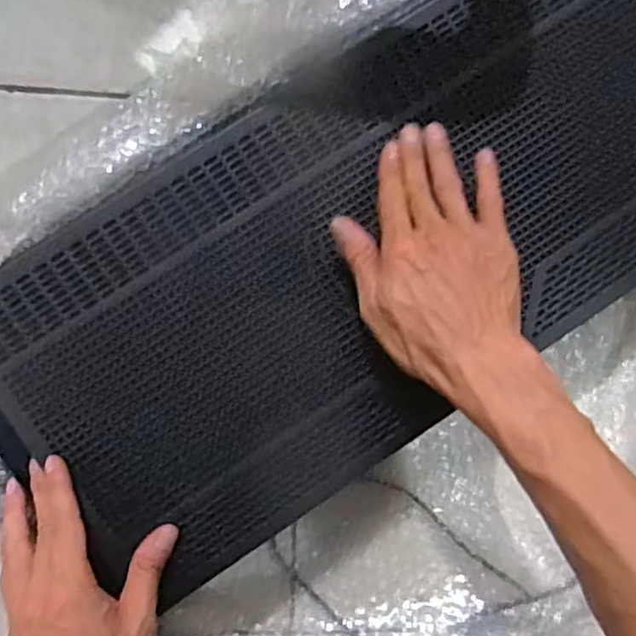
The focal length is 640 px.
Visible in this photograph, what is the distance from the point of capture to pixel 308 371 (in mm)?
417

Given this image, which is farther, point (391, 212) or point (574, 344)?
point (574, 344)

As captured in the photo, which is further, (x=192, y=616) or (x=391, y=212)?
(x=192, y=616)

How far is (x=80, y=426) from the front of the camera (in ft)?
1.350

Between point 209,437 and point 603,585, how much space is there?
247 mm

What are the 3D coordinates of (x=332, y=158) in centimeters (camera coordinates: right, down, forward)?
(1.1, -10.2, 41.9)

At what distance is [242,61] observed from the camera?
1.426ft

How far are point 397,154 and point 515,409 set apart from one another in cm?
18.1

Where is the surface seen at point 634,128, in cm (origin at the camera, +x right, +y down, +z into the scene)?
(21.7, -12.9, 42.5)

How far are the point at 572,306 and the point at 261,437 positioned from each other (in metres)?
0.225

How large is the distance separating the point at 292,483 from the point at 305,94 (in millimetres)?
253

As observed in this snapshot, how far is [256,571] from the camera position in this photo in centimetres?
47.8

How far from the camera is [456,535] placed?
1.583 ft

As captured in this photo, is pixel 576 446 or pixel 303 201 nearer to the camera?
pixel 576 446

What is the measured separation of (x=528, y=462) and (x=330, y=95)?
0.261m

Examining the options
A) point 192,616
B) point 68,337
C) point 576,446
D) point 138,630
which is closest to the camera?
point 576,446

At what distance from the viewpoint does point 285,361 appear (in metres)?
0.418

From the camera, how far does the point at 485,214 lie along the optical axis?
384 mm

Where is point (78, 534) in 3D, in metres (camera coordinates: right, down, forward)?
(-0.138, 0.127, 0.377)

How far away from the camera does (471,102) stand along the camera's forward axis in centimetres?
42.0

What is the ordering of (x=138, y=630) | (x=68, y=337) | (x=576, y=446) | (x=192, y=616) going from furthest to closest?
(x=192, y=616), (x=68, y=337), (x=138, y=630), (x=576, y=446)

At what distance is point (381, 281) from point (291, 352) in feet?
0.273

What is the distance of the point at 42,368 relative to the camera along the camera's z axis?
1.353 ft
